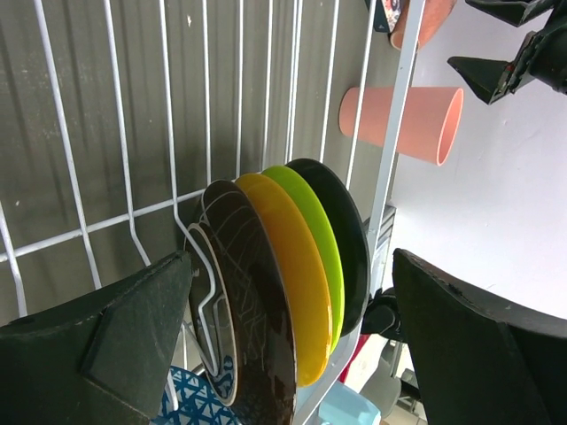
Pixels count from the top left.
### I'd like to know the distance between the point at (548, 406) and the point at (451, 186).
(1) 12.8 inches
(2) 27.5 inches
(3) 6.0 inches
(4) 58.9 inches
2

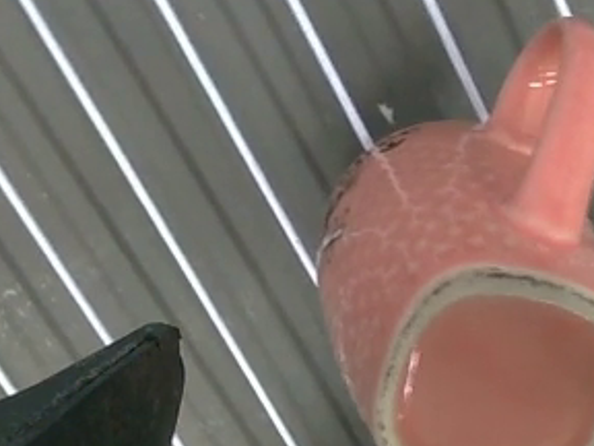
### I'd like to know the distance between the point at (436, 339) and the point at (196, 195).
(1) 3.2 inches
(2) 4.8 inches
2

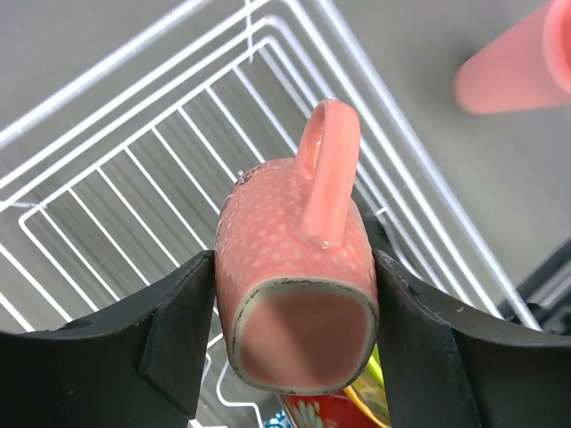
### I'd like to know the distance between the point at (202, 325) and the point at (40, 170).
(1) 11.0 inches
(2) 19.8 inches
1

